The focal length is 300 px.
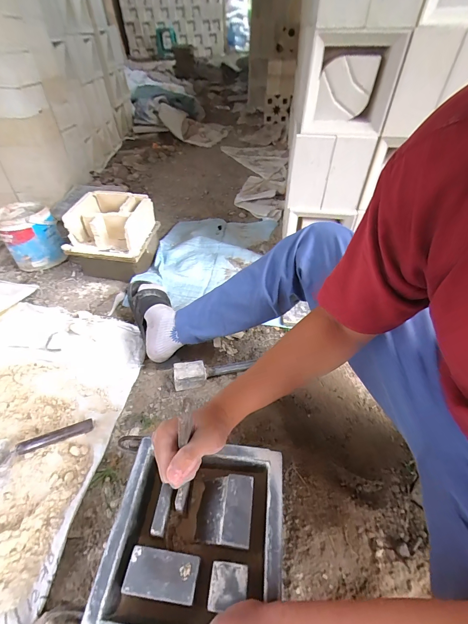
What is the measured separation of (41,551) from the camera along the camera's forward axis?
49.6 cm

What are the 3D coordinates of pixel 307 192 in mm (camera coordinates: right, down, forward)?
(222, -360, 894)

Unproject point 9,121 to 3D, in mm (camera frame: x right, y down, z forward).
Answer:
(-840, -713, 1105)

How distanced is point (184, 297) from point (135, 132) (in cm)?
185.6

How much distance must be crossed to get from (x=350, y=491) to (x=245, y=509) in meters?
0.237

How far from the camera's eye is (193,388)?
729 mm

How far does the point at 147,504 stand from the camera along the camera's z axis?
0.498 metres

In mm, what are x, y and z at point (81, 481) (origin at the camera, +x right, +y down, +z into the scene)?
(-296, 327, 571)

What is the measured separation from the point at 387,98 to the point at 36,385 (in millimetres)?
1107

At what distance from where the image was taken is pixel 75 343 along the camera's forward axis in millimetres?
806

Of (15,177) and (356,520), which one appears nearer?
(356,520)

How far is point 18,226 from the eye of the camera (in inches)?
36.41

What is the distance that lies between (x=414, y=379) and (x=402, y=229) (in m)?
0.282

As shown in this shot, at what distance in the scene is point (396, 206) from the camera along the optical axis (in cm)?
24.8

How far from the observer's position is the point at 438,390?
41.2cm

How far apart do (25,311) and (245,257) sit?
72.8 centimetres

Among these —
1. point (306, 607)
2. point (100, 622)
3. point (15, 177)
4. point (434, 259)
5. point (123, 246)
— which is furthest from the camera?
point (15, 177)

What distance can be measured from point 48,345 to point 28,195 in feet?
3.026

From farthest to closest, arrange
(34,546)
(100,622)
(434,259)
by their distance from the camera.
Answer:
(34,546), (100,622), (434,259)

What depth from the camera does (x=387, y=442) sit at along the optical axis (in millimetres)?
639

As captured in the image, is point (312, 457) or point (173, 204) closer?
point (312, 457)

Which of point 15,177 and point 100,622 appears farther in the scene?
point 15,177

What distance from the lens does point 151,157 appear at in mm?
1938
